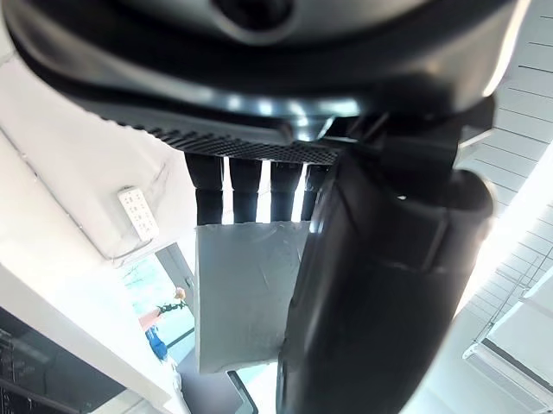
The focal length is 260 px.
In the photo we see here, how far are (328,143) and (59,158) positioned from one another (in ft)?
2.881

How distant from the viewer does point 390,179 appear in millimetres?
52

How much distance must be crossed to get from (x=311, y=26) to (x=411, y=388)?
0.078m

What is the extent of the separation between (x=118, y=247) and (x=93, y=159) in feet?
1.102

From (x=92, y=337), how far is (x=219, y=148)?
1.652 feet

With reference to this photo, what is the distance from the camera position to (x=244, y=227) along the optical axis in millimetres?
110

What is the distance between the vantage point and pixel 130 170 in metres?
0.819

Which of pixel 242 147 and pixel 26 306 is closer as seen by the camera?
pixel 242 147

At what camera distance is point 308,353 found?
69mm

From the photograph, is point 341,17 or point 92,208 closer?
point 341,17

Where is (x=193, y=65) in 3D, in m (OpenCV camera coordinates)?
(-0.016, -0.025, 0.044)

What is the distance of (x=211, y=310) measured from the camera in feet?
0.336

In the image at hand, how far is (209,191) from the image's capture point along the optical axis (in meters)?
0.126

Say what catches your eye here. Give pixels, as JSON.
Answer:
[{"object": "cup", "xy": [245, 288]}]

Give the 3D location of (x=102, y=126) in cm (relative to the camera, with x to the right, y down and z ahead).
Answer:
(-50.8, -24.5, 71.4)

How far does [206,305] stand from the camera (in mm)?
102

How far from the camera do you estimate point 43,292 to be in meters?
0.370

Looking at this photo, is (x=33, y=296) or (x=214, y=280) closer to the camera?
(x=214, y=280)
